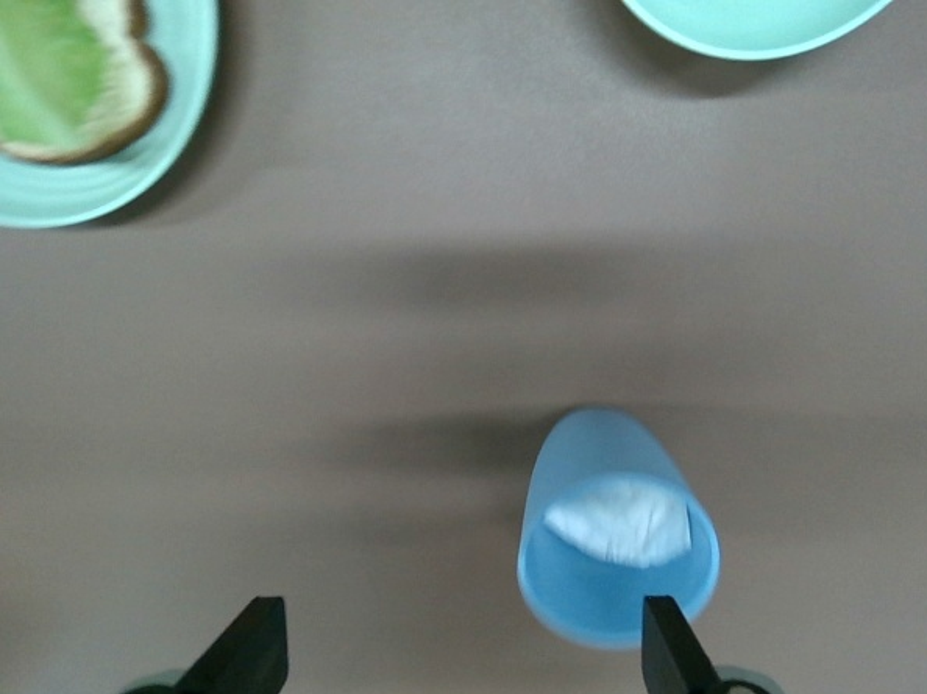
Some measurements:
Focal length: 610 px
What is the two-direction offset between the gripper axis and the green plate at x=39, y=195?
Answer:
left by 21.2 centimetres and up by 14.0 centimetres
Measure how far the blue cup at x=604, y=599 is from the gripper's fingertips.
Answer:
around 12.8 centimetres
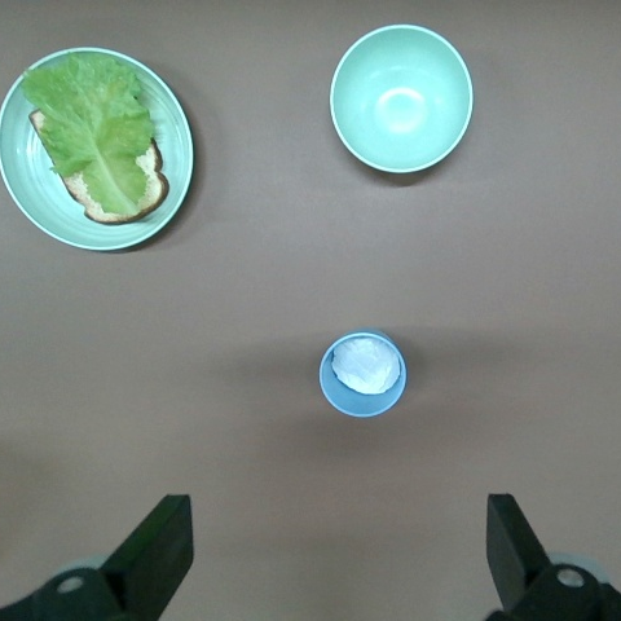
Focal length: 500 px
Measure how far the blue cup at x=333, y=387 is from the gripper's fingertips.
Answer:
around 35.8 centimetres
